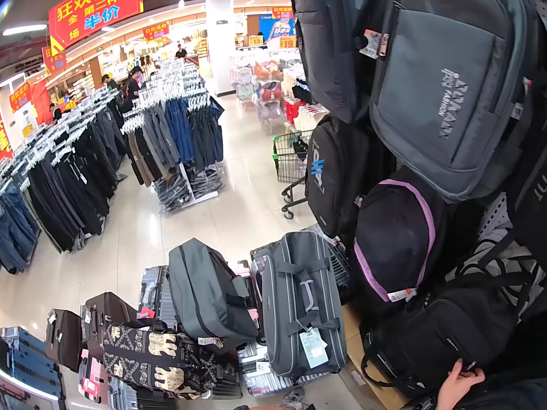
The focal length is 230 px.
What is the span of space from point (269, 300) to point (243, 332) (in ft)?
0.633

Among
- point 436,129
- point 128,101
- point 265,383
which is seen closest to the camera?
point 436,129

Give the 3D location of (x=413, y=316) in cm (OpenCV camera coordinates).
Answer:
(38.2, 31.2, 51.0)

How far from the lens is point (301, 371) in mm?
601

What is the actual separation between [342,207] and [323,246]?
0.531 ft

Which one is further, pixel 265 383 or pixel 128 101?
pixel 128 101

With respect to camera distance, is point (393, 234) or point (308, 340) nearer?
point (393, 234)

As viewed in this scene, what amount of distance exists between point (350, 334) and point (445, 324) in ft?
2.238

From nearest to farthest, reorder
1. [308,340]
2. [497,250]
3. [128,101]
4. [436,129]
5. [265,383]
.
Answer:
[436,129]
[497,250]
[308,340]
[265,383]
[128,101]

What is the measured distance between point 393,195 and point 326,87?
35.5 cm

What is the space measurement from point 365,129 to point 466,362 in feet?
2.360

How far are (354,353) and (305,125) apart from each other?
1.991m

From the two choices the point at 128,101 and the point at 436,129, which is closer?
the point at 436,129

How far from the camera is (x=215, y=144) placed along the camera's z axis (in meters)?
2.087

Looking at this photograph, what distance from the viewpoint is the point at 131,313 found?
113.0 centimetres

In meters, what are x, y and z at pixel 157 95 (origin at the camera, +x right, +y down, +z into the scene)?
(-1.025, -0.939, 1.680)

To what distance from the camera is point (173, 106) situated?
1.701 metres

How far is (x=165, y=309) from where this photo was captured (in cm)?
100.1

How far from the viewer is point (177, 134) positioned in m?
1.818

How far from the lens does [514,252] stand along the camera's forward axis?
1.037 ft

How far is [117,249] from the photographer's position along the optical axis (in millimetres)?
2083

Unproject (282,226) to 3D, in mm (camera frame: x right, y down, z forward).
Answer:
(89, 212, 2299)

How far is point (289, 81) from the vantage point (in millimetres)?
2237
